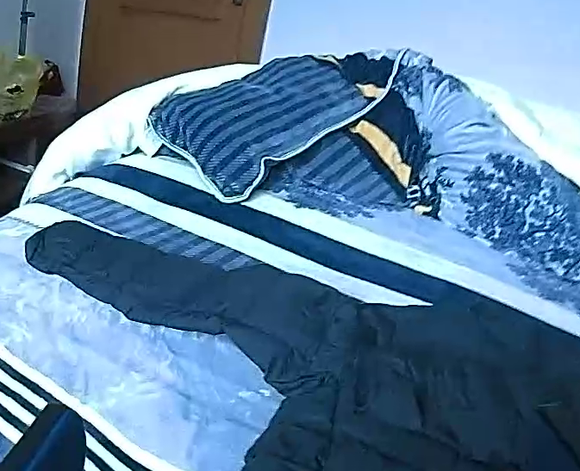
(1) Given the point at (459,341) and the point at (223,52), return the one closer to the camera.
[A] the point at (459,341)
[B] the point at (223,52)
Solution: A
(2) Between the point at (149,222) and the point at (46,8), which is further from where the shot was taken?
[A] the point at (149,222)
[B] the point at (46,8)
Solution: B
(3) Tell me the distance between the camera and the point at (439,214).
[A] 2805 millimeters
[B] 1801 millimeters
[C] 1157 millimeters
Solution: C
